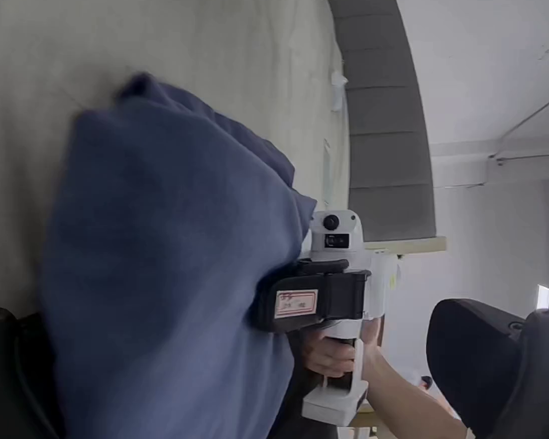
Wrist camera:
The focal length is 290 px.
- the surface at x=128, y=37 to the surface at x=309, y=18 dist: 19.3 inches
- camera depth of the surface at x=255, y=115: 8.7 inches
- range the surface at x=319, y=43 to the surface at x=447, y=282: 173.4 inches
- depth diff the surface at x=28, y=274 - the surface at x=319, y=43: -19.3 inches
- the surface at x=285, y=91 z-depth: 11.7 inches
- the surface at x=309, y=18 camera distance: 17.5 inches
